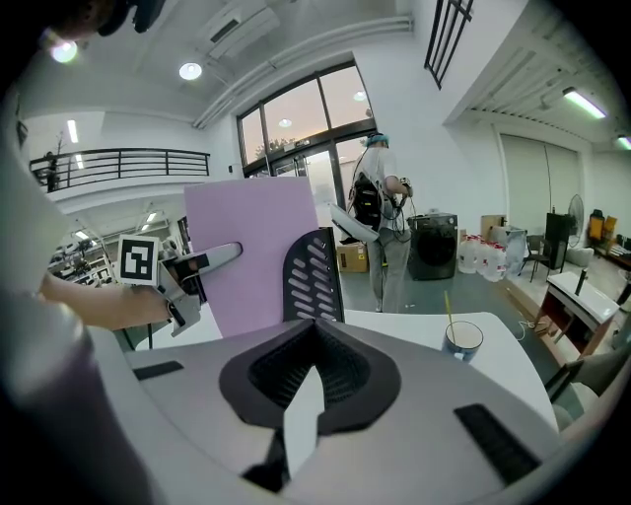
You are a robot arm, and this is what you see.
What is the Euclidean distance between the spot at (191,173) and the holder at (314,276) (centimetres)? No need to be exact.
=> 539 centimetres
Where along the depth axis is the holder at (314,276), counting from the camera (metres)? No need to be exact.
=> 0.28 metres
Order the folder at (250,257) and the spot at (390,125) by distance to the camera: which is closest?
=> the folder at (250,257)
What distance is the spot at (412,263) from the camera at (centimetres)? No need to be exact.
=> 187 centimetres
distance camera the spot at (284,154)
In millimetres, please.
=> 3237 millimetres
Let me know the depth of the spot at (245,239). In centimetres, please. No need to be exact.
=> 25 centimetres
